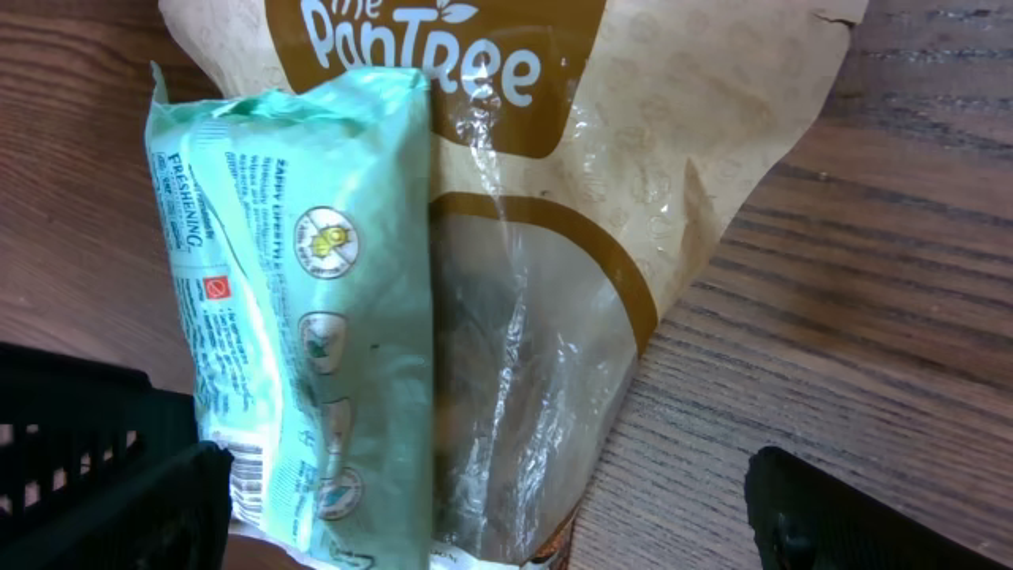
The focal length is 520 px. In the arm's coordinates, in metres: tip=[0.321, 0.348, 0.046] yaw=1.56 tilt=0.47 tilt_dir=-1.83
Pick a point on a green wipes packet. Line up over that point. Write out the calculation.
Green wipes packet: at (290, 173)
Going straight down, the gripper lands at: (560, 395)
Offset right in the picture ~ -0.047 m
Offset up in the picture ~ 0.052 m
Picture right, in the arm's axes = (cos(yaw), sin(yaw)) = (cos(1.56), sin(1.56)) = (0.011, 1.000)
Picture up, in the arm's axes = (-sin(yaw), cos(yaw)) = (-1.000, 0.011)
Move = offset right * picture right + offset up * picture up = -0.047 * (0.011, 1.000) + 0.052 * (-1.000, 0.011) = (-0.053, -0.046) m
Goal = tip + move = (0.321, 0.348) + (-0.053, -0.046) = (0.268, 0.302) m
Length of the move = sqrt((-0.053)**2 + (-0.046)**2) = 0.070 m
Already lined up (within 0.02 m)? 0.070 >= 0.02, so no
